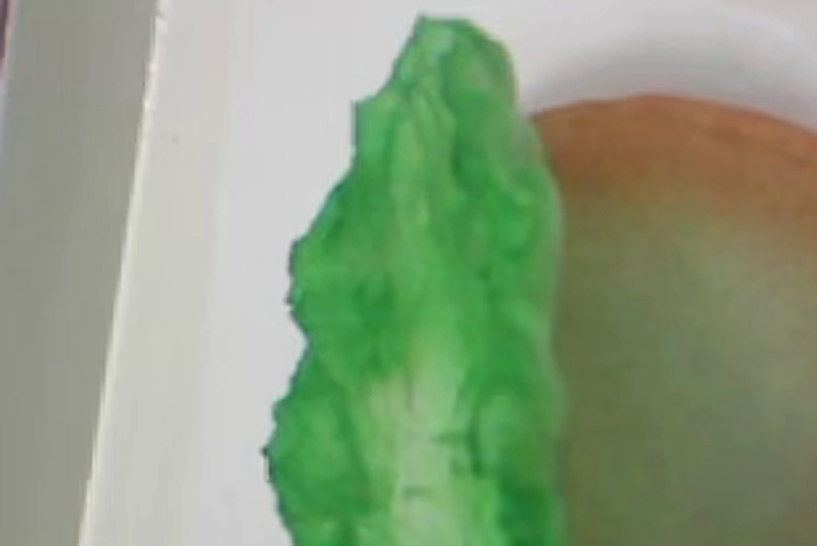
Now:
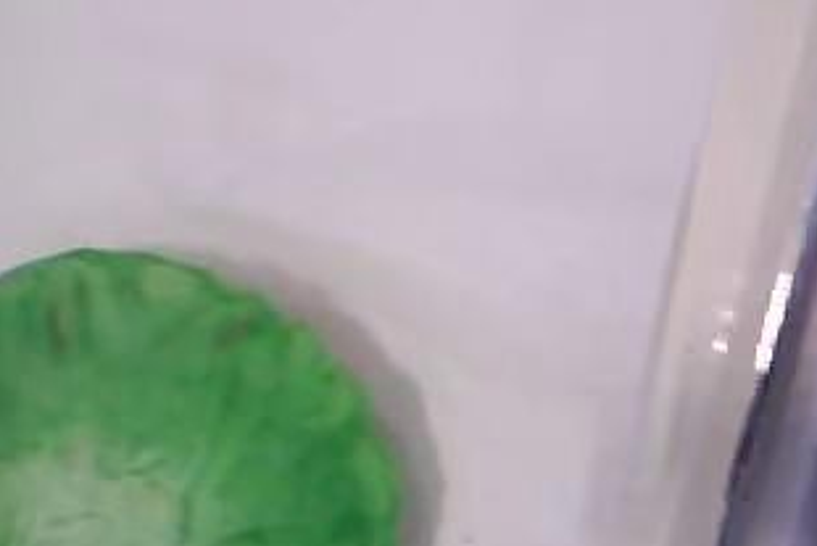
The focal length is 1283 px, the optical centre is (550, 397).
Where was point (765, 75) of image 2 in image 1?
out of view
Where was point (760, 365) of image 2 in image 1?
out of view
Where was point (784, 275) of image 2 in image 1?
out of view
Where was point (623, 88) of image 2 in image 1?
out of view
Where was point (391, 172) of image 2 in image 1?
out of view
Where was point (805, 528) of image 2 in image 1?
out of view
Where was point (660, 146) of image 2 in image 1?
out of view
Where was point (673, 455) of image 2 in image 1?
out of view
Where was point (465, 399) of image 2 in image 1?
out of view
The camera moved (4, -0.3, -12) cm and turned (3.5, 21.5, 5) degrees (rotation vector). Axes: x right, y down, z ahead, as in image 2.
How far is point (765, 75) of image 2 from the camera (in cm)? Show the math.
Match in image 1: out of view, so can't triangulate
Depth by eye ≈ 28.0 cm
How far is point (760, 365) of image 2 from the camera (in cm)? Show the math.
Match in image 1: out of view, so can't triangulate
Depth by eye ≈ 28.8 cm
